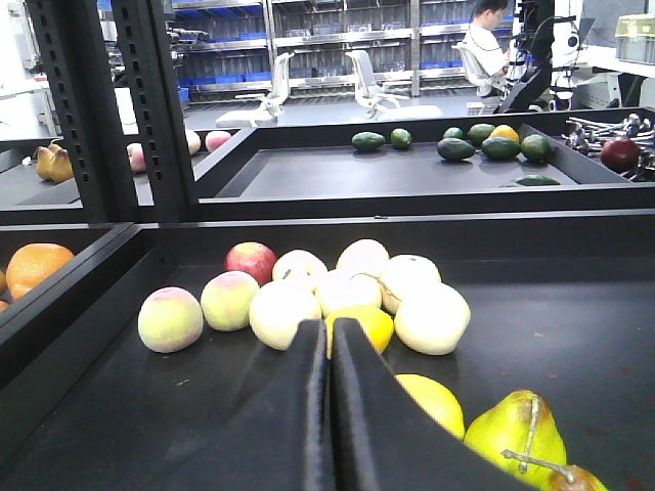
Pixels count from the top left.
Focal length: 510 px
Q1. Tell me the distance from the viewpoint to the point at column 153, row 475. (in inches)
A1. Roughly 17.9 in.

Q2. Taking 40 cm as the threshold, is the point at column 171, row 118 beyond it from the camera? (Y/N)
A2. Y.

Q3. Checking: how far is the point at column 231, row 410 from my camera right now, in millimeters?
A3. Roughly 525 mm.

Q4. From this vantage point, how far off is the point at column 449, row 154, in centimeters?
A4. Roughly 132.2 cm.

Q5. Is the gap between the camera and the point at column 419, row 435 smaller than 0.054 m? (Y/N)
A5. N.

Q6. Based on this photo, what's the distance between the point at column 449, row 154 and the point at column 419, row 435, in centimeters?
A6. Roughly 130.9 cm.

